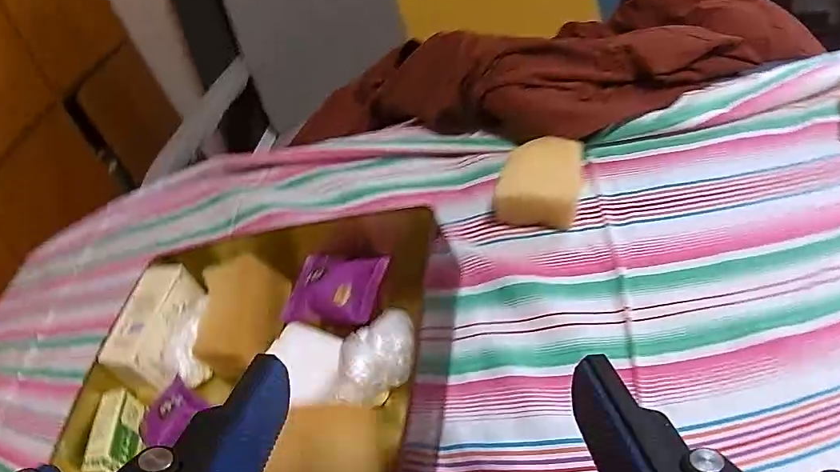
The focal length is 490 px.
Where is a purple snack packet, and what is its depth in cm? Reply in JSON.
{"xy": [335, 290], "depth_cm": 31.5}
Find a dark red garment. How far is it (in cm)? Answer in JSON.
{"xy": [682, 30], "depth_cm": 40.7}
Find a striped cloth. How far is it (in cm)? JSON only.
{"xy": [815, 302], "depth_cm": 22.0}
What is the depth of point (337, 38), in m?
0.947
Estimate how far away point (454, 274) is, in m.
0.315
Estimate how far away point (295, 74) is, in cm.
100.3
